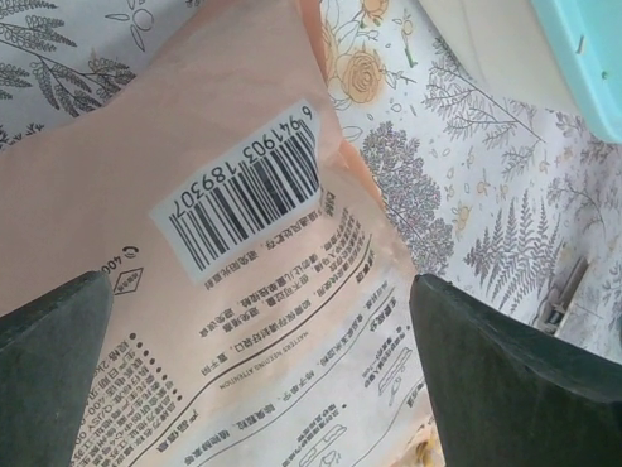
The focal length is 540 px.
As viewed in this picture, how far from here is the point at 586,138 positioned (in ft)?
1.598

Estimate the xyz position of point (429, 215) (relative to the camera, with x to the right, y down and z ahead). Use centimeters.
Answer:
(7.5, -1.2, 35.5)

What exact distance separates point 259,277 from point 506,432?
10.4cm

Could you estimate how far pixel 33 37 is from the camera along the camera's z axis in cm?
17.5

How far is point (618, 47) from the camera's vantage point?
0.240 metres

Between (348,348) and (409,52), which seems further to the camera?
(409,52)

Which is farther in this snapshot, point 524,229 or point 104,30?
point 524,229

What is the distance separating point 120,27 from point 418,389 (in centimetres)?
19.5

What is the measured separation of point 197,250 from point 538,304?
1.332 feet

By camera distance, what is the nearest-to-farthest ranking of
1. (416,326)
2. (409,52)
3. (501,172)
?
(416,326) → (409,52) → (501,172)

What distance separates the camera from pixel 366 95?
0.291 metres

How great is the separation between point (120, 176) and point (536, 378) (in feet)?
0.413

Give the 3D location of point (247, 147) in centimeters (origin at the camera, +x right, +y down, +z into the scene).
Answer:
(-2.1, -2.9, 17.8)

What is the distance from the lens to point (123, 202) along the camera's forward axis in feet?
0.524

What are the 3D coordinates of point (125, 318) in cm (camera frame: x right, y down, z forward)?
(-5.5, 2.5, 15.9)

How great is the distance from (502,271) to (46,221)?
36.5cm

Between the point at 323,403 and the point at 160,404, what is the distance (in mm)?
63

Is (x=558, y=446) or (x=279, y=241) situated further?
(x=279, y=241)

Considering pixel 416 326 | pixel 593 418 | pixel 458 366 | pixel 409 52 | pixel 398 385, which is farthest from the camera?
pixel 409 52

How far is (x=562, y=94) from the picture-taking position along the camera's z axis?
0.276 metres

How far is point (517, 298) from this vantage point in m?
0.468

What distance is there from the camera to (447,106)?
0.342 meters

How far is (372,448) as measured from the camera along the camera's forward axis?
22.8 cm
